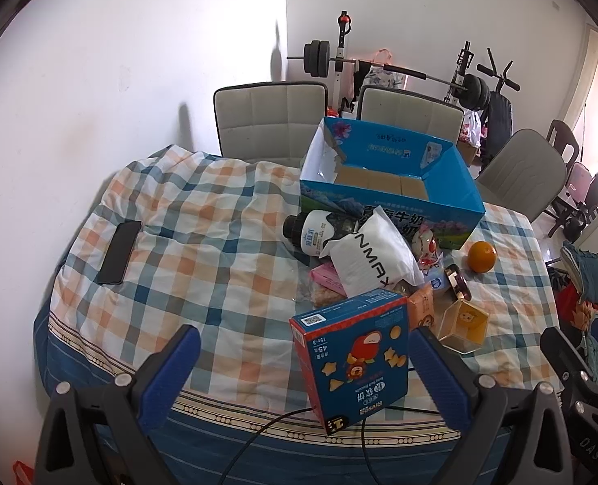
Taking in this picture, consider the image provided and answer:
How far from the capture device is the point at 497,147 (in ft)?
4.47

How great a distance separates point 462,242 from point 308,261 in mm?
311

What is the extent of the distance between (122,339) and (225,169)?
1.498 ft

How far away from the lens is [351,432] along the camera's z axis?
26.5 centimetres

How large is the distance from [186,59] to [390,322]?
1.04 metres

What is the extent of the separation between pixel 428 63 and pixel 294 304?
2338 millimetres

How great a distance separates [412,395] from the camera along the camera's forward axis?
0.30 metres

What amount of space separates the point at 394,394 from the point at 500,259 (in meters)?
0.42

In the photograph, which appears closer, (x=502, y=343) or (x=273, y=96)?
(x=502, y=343)

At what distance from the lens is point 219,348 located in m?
0.34

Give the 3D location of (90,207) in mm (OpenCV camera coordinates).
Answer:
(-540, -99, 474)

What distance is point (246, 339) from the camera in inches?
13.91

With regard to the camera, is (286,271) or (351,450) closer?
(351,450)

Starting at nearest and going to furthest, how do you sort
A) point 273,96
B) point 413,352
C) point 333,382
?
1. point 413,352
2. point 333,382
3. point 273,96

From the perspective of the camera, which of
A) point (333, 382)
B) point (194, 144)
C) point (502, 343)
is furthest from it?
point (194, 144)

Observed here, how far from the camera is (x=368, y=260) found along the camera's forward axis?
302 millimetres

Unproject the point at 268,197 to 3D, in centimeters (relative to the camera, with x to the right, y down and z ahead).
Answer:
(-6.4, -9.4, 51.5)

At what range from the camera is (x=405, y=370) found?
250mm

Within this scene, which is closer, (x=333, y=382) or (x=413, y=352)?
(x=413, y=352)

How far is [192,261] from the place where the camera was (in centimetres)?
42.3

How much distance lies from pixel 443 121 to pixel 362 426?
3.053 ft

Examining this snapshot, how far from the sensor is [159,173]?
0.53 metres

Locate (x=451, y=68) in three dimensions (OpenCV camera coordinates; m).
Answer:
(1.331, -1.563, 1.483)
